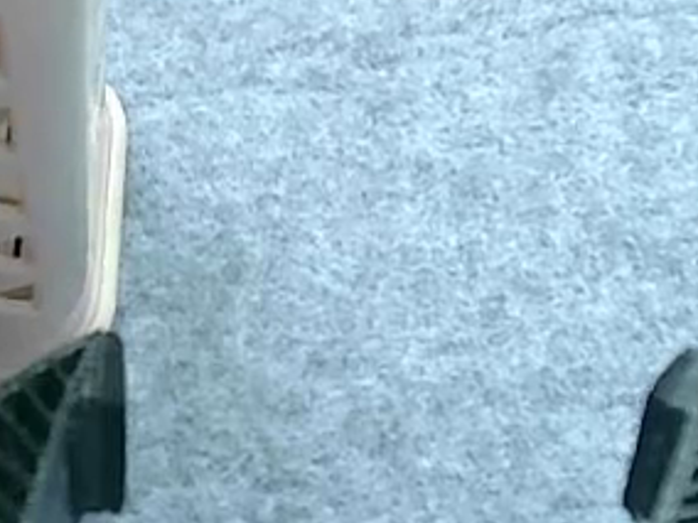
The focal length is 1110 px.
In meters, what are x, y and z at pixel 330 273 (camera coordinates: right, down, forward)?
(-0.003, 0.002, 0.206)

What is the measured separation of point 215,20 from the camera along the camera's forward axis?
227mm

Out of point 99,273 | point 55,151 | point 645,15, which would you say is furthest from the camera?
point 645,15

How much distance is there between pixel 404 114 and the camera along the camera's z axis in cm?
22.4

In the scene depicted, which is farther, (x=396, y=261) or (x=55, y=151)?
(x=396, y=261)

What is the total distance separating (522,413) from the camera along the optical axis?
0.201 meters

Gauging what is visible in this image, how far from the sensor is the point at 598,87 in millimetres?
234

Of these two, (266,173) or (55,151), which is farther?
(266,173)

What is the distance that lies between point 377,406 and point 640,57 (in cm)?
9.9

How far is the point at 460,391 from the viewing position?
0.200 meters

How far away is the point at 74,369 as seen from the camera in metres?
0.121

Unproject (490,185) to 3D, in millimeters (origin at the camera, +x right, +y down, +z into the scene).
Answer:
(27, -15, 220)

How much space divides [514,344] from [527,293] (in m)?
0.011

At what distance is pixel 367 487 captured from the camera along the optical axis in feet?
0.623

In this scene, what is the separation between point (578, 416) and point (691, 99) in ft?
0.250

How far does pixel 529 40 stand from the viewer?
0.777 ft

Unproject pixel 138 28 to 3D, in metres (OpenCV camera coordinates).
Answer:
(-0.043, -0.048, 0.224)

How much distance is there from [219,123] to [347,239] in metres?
0.034

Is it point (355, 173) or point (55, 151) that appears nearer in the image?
point (55, 151)

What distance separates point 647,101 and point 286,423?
103 millimetres

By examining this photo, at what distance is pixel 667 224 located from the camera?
22.3 cm

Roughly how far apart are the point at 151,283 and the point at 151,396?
2.1cm

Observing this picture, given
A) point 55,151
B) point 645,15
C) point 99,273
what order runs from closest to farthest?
point 55,151 < point 99,273 < point 645,15
